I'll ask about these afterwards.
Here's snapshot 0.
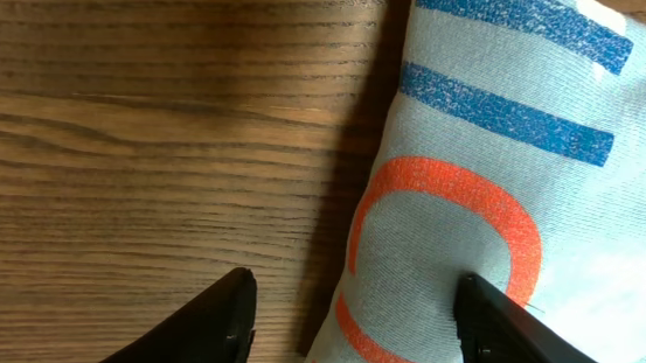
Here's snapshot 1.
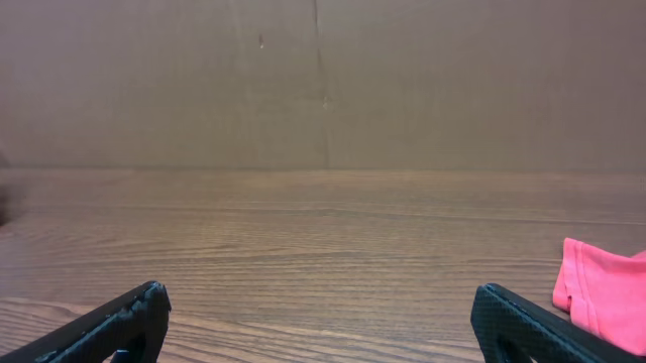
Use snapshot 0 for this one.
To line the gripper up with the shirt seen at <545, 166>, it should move 49 mm right and 26 mm up.
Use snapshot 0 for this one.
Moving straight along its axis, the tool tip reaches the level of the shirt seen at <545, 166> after 17 mm.
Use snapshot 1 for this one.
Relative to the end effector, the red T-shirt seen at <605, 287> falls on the right.
